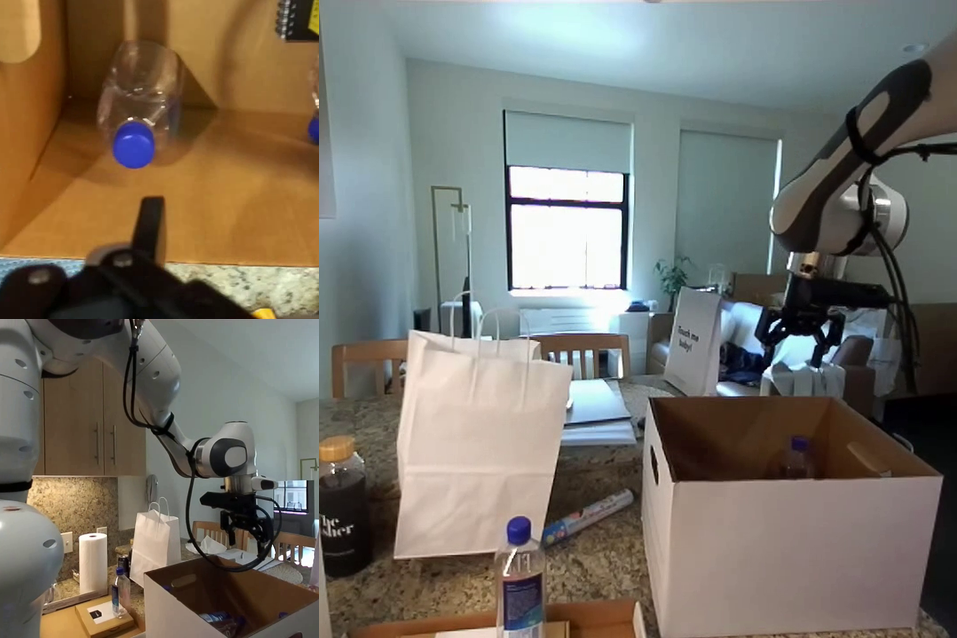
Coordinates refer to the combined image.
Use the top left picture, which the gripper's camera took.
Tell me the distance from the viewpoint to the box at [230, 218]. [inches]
12.8 inches.
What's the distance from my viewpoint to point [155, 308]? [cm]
9.2 centimeters.
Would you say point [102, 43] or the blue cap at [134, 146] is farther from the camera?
Point [102, 43].
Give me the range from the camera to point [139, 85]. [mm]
416 millimeters.
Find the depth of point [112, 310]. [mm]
113 millimeters.
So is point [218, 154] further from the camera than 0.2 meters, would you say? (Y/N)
Y.
